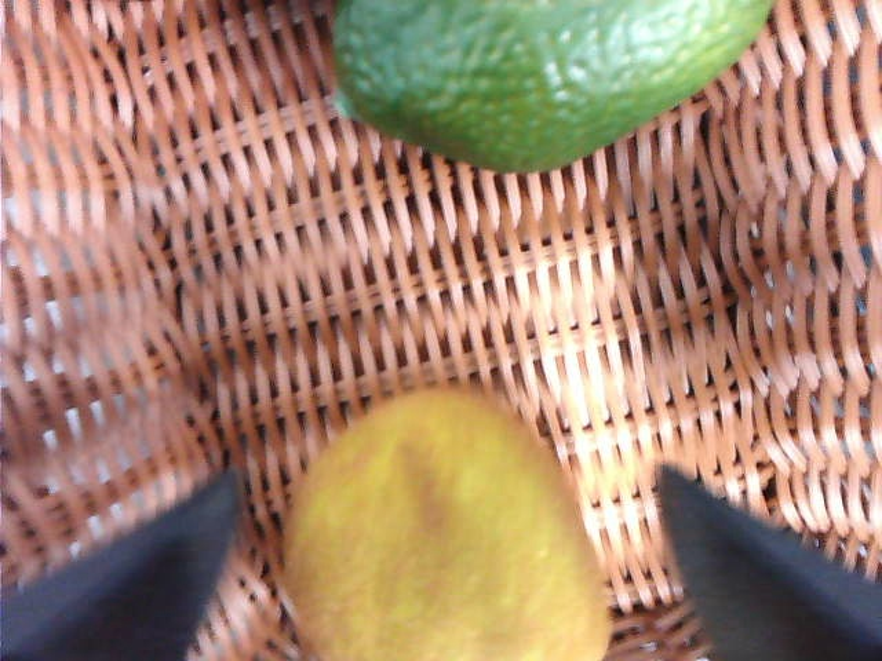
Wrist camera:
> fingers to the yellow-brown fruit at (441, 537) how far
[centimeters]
1.8 centimeters.
